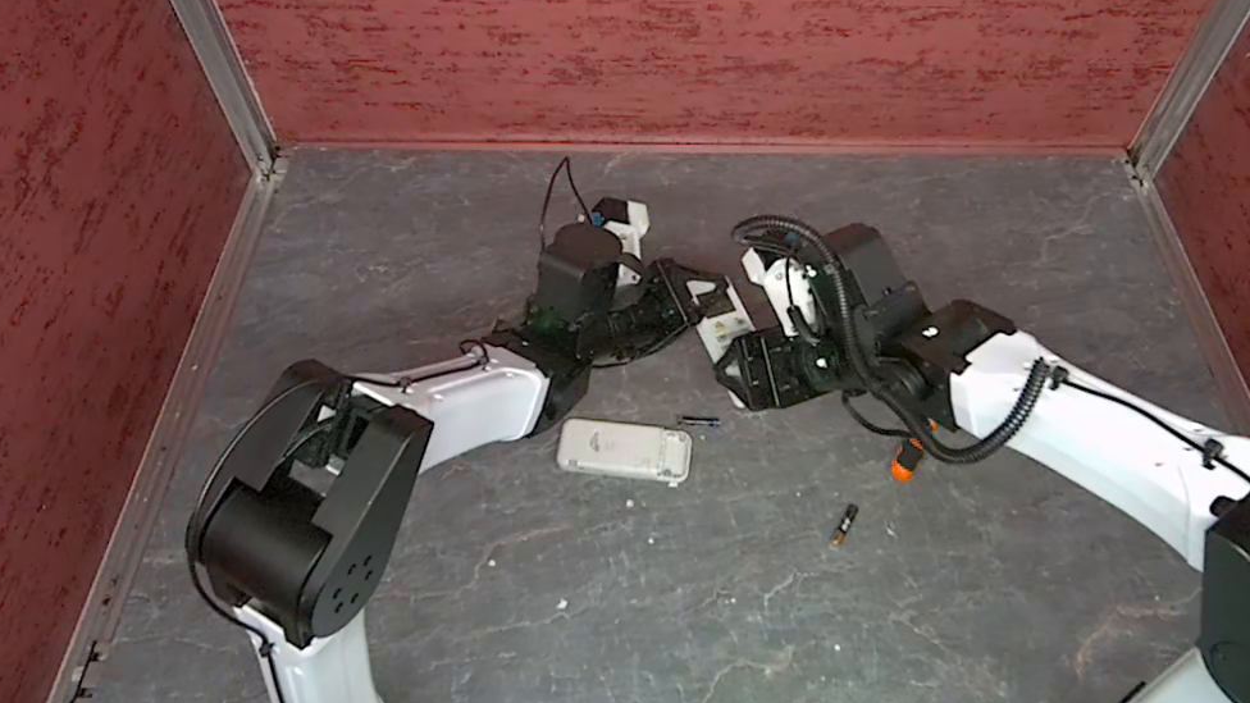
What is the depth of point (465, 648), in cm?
83.6
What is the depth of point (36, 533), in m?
0.824
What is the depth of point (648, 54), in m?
1.150
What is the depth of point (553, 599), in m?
0.863
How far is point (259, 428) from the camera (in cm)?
51.9
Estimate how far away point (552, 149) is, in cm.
127.0
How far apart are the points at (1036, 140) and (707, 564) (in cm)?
76.3
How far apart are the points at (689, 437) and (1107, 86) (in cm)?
71.6
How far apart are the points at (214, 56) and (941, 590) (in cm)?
101.6
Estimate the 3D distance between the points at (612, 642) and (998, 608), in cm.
36.0
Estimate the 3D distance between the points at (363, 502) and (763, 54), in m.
0.803
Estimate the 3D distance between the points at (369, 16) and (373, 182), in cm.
21.8
